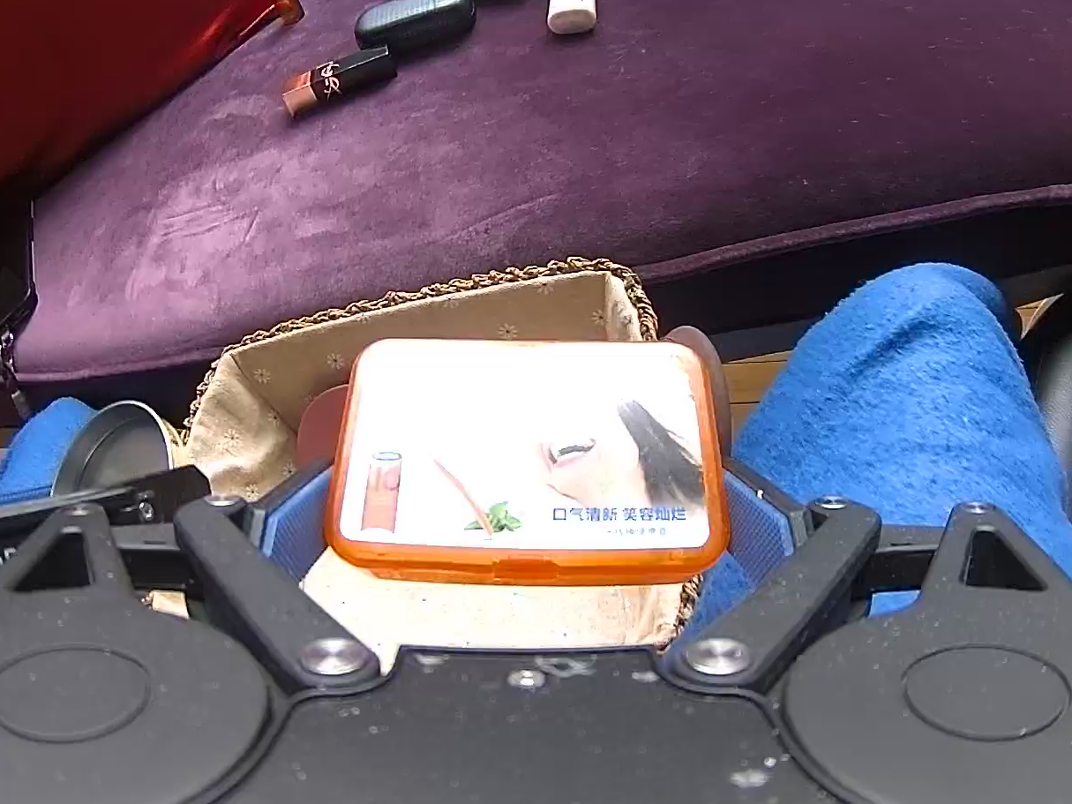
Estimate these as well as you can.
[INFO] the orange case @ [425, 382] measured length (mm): 71
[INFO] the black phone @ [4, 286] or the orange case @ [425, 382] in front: orange case
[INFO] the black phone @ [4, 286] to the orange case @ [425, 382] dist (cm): 48.9
